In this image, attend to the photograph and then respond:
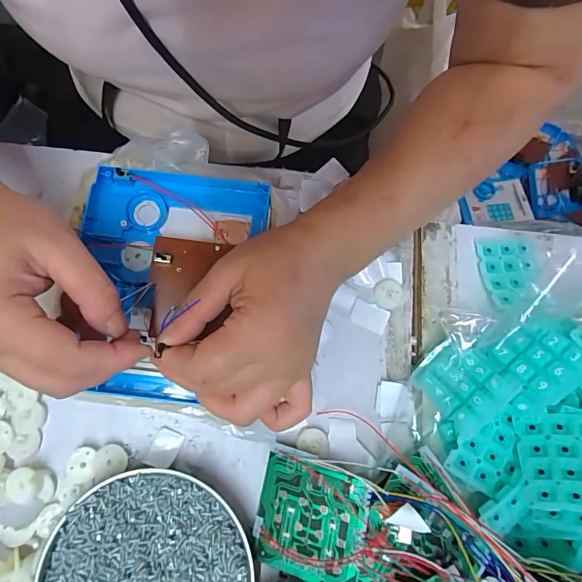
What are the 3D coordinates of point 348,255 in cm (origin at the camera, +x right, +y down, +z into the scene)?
(3.5, -2.3, 25.2)

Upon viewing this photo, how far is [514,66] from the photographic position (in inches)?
10.62

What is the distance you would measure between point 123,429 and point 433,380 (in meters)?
0.23

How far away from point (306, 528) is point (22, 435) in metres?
0.21

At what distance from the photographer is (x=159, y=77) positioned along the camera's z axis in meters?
0.25

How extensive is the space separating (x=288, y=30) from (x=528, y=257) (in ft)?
0.85

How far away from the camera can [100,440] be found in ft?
0.98

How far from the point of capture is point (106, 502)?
10.54 inches

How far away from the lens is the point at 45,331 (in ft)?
0.59

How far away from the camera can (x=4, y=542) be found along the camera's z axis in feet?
0.89

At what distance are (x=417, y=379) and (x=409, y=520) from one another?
91 millimetres

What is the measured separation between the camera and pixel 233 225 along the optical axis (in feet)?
0.99

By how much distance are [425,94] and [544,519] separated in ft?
0.94

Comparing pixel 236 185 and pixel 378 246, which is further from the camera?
pixel 236 185

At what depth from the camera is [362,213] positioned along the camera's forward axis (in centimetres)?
25.1

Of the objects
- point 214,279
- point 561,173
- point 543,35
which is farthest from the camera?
point 561,173

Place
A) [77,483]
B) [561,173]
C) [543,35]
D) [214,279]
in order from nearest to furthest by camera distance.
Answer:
1. [214,279]
2. [543,35]
3. [77,483]
4. [561,173]

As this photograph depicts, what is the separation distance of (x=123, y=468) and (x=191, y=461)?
48mm

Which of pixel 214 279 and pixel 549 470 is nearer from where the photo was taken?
pixel 214 279

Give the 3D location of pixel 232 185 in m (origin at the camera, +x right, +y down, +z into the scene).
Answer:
(-0.047, -0.085, 0.309)

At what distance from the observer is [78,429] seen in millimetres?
298

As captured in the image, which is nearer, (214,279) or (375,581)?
(214,279)

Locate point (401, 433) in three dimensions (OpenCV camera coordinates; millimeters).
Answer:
(81, 105, 319)
